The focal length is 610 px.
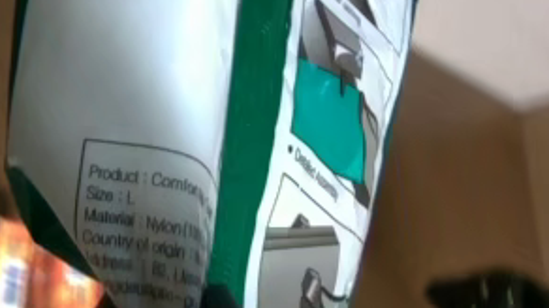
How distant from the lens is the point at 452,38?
95.5 centimetres

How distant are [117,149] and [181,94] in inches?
0.50

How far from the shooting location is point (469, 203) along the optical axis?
37.64 inches

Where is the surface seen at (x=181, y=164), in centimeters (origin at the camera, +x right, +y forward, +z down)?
(-1.4, 8.8, 0.2)

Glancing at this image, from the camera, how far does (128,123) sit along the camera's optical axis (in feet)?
0.288

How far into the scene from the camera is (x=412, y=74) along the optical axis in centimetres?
93.3

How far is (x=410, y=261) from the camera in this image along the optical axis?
813 mm

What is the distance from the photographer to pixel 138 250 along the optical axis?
0.274 feet

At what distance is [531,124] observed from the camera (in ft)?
3.833

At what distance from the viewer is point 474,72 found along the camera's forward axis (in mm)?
1058

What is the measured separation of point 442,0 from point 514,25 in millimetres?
132

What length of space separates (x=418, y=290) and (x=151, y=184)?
76.7 centimetres

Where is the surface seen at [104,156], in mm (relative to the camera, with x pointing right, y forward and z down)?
(-25, 87, 1)

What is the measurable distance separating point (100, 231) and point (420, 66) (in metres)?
0.914

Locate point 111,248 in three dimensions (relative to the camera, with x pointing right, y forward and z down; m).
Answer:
(-0.023, 0.084, 0.013)

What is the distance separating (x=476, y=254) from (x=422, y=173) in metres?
0.148

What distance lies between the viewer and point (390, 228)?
80.0 centimetres
